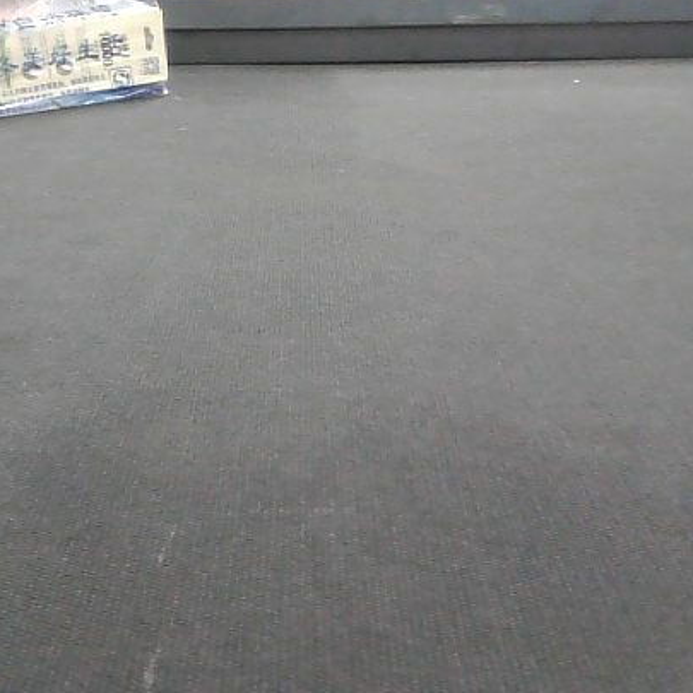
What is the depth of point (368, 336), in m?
0.392
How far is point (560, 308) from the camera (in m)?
0.419
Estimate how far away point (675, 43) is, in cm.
96.1
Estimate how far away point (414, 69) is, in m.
0.971
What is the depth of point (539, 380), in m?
0.359
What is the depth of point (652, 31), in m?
0.958
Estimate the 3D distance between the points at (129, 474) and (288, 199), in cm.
30.9
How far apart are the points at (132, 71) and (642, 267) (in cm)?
54.6
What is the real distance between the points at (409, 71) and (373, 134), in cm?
27.9
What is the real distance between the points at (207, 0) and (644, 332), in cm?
74.2
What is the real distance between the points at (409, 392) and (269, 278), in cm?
13.3
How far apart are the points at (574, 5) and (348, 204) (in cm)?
54.7
